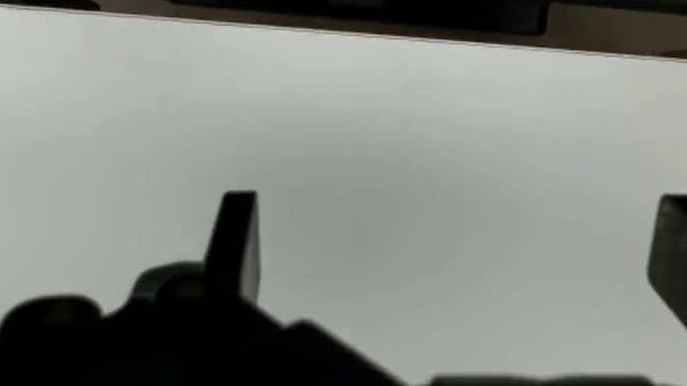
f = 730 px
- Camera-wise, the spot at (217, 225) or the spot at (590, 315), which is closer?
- The spot at (217, 225).
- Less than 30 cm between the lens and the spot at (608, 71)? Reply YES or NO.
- NO.
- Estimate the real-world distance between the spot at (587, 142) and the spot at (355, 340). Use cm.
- 18.7 cm.
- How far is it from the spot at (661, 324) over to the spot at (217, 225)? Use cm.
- 40.2 cm.
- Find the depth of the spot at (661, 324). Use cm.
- 46.7 cm.
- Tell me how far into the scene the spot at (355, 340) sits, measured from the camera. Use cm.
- 46.3 cm.
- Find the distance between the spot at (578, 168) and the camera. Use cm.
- 45.2 cm.
